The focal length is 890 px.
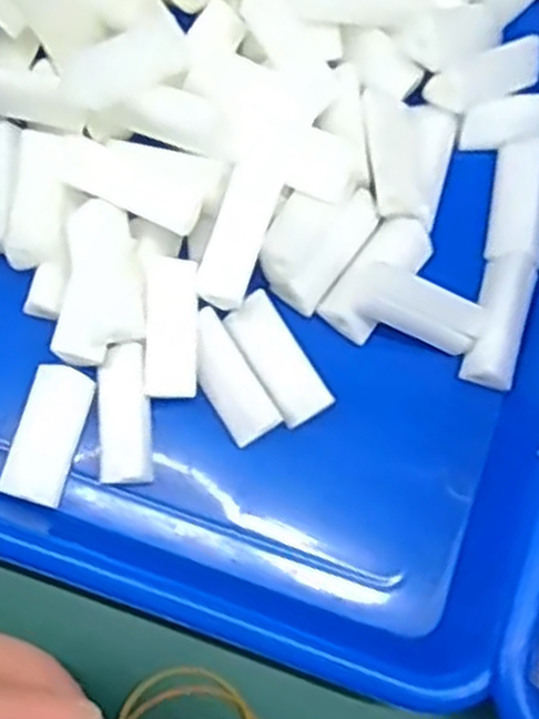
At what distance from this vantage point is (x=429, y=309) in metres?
0.325

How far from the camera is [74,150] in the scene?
30.7 cm

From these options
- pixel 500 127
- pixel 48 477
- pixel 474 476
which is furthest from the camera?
pixel 500 127

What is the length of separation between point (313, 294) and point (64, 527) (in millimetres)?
118

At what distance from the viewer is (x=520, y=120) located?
35.0 centimetres

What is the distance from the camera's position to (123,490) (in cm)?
29.5

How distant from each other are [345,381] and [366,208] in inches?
2.41

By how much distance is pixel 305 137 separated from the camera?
306 millimetres

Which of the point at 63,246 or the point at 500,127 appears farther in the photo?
the point at 500,127

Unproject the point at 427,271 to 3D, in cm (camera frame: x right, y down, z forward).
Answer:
(5.6, -3.2, 33.8)

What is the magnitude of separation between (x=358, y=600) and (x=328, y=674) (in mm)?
26

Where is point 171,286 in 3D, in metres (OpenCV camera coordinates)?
(-0.033, -0.024, 0.293)

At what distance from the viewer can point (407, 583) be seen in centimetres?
30.4

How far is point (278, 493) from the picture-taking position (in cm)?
30.6

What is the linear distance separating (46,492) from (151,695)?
7.5 centimetres

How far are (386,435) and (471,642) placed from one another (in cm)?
7.5

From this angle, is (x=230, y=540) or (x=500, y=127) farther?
(x=500, y=127)

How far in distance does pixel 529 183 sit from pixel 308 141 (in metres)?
0.087

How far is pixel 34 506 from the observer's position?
0.287 meters

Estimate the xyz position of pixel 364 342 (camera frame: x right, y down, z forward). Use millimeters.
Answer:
(32, -6, 323)

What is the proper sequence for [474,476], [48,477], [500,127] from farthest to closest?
[500,127] → [474,476] → [48,477]

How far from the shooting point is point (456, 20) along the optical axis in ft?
1.095

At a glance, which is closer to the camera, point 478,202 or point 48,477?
point 48,477
